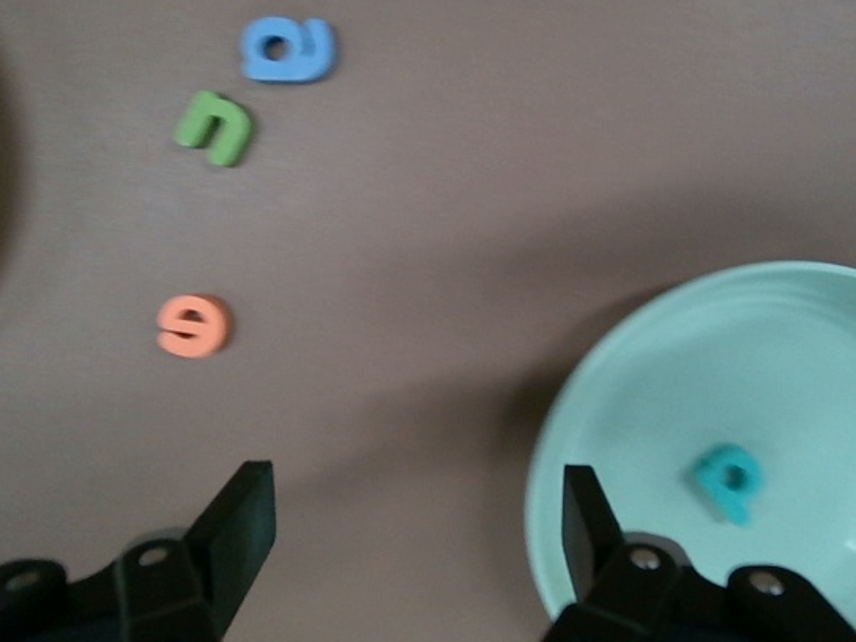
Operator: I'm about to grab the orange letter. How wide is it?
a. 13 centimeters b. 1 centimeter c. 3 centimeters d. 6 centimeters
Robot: c
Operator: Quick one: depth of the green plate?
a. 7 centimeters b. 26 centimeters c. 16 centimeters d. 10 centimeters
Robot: b
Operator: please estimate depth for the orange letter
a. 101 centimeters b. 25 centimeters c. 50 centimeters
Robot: b
